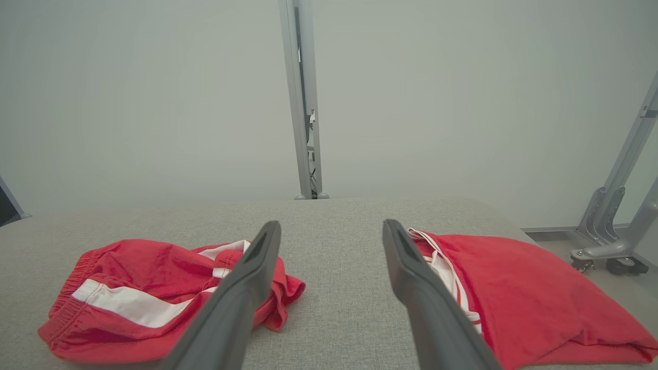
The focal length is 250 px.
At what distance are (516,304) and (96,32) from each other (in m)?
1.03

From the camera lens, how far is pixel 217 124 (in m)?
0.74

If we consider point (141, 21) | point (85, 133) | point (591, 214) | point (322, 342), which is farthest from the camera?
point (591, 214)

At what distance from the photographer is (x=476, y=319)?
223 millimetres

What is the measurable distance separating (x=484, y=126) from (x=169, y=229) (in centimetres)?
85.8

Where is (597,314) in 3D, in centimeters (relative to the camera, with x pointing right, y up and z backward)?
(27.1, -11.0, -23.7)

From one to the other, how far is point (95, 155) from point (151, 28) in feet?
1.43

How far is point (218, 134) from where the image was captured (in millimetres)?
759

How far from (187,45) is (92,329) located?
69.7cm

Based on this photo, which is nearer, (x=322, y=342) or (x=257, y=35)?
(x=322, y=342)

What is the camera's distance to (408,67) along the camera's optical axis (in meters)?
0.68

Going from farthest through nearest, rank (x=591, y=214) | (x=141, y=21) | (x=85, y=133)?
(x=591, y=214), (x=85, y=133), (x=141, y=21)

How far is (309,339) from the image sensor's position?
0.819 feet

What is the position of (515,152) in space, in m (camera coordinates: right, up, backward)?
(0.602, 0.168, -0.788)

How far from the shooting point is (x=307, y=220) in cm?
44.7

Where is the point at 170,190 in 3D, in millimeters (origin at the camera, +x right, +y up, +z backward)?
(-519, 49, -844)

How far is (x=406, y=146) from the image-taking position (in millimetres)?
786

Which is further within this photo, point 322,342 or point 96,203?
point 96,203

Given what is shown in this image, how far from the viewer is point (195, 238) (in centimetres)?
40.8

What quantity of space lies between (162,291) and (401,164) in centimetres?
71.8

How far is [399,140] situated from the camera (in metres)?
0.78

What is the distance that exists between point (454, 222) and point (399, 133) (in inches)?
16.28

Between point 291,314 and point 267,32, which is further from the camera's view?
point 267,32
